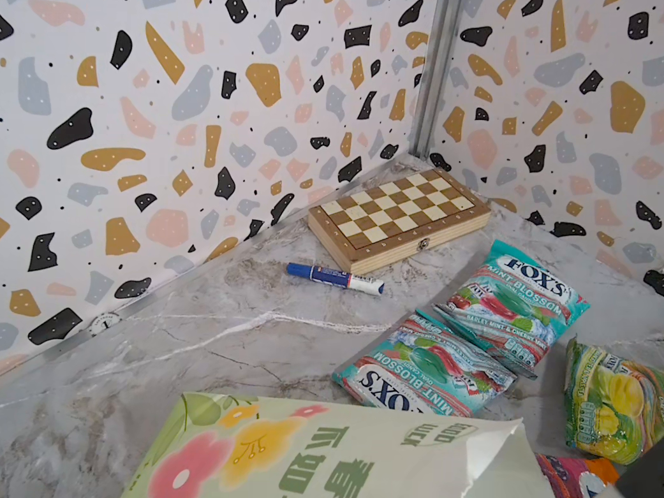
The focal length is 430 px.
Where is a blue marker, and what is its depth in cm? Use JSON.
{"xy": [321, 274], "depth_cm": 56.1}
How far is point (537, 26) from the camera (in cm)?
59.1
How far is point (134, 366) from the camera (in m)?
0.487
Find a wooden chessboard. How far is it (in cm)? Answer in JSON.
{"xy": [376, 226], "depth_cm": 59.7}
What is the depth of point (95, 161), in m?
0.444
